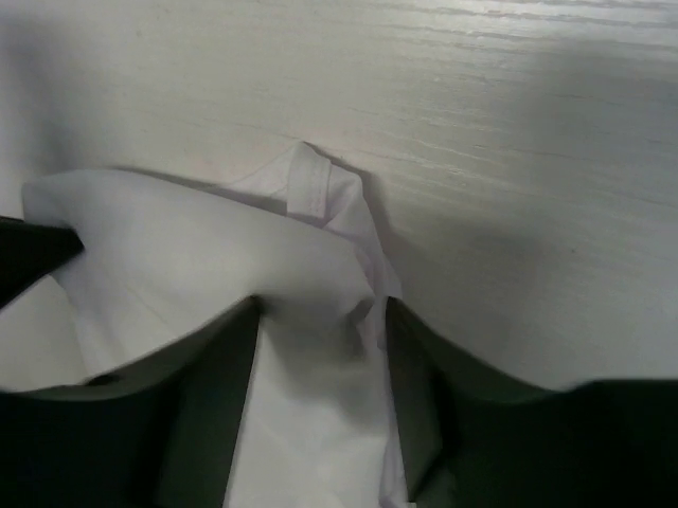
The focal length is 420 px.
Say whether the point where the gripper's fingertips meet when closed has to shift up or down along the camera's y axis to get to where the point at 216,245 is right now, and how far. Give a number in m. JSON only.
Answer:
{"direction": "up", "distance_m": 0.023}

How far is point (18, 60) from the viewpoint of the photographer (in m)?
0.22

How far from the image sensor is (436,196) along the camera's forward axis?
14.9cm

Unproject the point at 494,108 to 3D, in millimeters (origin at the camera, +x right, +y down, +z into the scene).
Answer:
(49, -48, 130)

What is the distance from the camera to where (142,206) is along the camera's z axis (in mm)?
193

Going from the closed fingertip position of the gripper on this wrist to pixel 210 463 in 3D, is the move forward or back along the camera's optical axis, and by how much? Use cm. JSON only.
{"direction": "back", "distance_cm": 5.8}

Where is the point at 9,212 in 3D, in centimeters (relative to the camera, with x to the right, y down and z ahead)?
(-23.7, -3.5, 29.4)

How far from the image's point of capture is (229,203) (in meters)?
0.17

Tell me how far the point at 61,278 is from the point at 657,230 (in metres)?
0.28

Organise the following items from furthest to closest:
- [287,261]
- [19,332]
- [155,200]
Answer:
[19,332], [155,200], [287,261]

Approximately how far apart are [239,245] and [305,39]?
0.268 ft

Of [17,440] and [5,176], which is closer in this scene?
[17,440]

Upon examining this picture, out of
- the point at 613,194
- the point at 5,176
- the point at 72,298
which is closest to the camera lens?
the point at 613,194

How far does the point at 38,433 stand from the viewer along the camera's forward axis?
0.04 m

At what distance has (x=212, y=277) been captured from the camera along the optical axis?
0.18 meters

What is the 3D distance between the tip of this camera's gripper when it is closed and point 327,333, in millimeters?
20

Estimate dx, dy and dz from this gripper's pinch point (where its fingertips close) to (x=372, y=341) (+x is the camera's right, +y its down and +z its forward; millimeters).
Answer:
(19, 15, 14)

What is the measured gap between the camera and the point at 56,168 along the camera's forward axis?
0.25m

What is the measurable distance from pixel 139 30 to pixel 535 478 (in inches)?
8.33

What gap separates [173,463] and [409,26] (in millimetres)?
135

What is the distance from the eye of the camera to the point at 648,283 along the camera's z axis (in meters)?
0.13

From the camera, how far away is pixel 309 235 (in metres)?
0.16

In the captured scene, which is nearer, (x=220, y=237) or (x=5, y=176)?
(x=220, y=237)

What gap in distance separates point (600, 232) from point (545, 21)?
6.5 cm

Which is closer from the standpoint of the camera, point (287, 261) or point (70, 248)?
point (287, 261)

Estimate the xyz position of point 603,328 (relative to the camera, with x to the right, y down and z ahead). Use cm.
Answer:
(9.1, 2.4, 14.2)

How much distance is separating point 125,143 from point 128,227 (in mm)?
46
